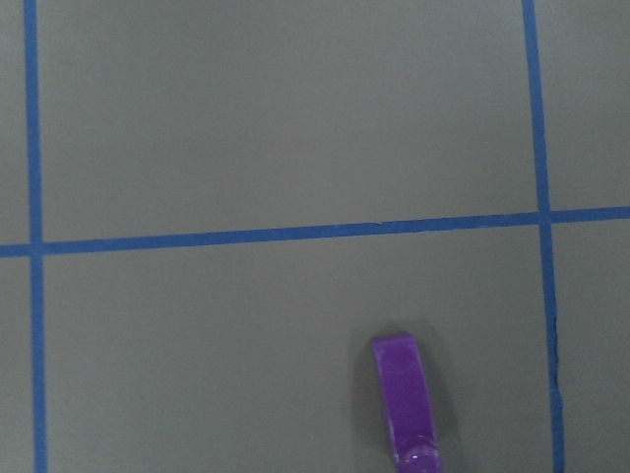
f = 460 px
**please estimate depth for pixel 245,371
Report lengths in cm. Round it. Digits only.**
36

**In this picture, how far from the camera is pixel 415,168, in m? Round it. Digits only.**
0.37

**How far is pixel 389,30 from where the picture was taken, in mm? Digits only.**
374

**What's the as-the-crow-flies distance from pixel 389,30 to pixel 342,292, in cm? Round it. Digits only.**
22

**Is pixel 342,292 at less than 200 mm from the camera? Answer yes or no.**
No

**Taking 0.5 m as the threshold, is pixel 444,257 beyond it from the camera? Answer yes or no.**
No

